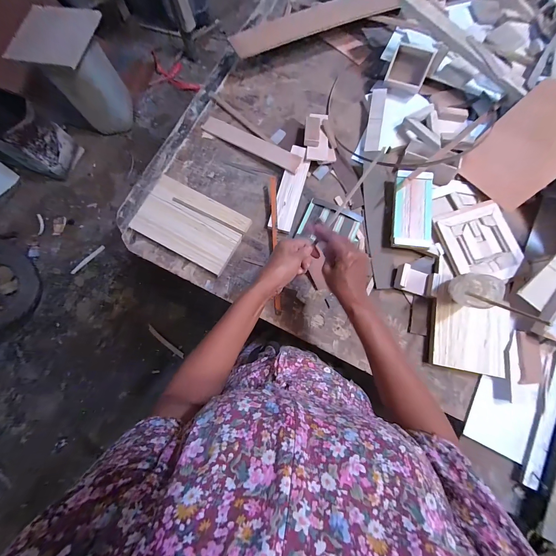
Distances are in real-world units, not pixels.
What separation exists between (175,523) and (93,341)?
1459mm

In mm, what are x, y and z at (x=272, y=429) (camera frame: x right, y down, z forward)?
(-5, 129, 217)

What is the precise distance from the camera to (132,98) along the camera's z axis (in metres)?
1.449

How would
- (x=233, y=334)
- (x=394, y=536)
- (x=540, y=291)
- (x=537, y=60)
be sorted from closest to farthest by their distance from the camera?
(x=394, y=536)
(x=233, y=334)
(x=540, y=291)
(x=537, y=60)

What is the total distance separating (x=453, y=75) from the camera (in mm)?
587

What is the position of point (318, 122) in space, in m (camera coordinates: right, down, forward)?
(0.093, -0.358, 0.590)

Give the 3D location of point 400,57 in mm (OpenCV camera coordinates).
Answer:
(288, -516, 600)

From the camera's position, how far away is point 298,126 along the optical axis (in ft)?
2.061

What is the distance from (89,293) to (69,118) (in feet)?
2.958

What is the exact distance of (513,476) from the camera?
484 mm

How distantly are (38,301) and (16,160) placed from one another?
27.52 inches

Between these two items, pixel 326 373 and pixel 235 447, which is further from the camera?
pixel 326 373

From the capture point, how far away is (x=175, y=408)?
331 millimetres

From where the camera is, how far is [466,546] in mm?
185

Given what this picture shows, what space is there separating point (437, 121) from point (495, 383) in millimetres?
571

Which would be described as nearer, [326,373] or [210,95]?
[326,373]

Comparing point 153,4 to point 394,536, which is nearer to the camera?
point 394,536

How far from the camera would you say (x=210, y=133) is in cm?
62.7

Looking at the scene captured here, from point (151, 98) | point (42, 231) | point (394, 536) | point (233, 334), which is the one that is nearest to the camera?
point (394, 536)

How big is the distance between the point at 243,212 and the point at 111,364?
126.1cm

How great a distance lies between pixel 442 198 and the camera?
1.869 ft

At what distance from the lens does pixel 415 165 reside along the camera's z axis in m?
0.556

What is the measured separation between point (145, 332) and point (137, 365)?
0.611 feet
